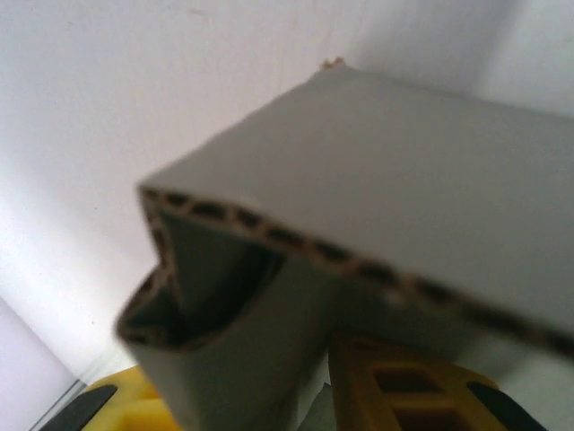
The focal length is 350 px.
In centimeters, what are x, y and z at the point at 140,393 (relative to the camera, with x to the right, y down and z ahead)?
(-2.5, 3.1, 6.1)

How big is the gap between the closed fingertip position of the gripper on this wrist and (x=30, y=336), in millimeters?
562

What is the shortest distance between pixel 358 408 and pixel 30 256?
9.90 inches

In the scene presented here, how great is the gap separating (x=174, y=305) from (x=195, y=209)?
0.017 meters

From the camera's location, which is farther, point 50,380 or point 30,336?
point 50,380

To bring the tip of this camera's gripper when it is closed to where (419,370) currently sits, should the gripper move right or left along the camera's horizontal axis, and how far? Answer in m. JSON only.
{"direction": "right", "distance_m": 0.025}

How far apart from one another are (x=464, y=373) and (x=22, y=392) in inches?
26.56

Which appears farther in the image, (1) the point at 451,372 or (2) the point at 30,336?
(2) the point at 30,336

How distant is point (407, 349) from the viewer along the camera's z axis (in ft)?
0.249

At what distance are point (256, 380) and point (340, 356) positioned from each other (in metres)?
0.020

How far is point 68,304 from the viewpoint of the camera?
266 mm

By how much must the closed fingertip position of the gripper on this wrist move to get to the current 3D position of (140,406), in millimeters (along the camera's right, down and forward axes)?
(-26, -3, -35)

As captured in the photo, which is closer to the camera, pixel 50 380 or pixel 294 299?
pixel 294 299

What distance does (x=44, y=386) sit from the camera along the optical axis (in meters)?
0.561

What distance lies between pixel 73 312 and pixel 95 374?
0.824 ft

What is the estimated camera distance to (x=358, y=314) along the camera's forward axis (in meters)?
0.085

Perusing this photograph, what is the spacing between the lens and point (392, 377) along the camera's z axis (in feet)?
0.234

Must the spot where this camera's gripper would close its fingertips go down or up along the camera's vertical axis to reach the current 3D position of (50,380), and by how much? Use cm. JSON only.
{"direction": "down", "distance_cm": 23.3}

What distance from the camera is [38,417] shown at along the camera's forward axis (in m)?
0.567

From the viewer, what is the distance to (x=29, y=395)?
0.541 metres

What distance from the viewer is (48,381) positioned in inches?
22.19

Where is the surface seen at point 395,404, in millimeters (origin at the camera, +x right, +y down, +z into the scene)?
(19, 31, 58)

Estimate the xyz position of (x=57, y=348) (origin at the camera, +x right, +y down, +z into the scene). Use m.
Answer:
(-0.313, 0.184, 0.481)

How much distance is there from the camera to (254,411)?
0.222ft

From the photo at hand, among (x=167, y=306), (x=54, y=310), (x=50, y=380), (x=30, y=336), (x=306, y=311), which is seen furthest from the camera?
(x=50, y=380)

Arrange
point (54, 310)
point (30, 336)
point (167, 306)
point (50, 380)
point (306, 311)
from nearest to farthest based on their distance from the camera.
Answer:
point (167, 306), point (306, 311), point (54, 310), point (30, 336), point (50, 380)
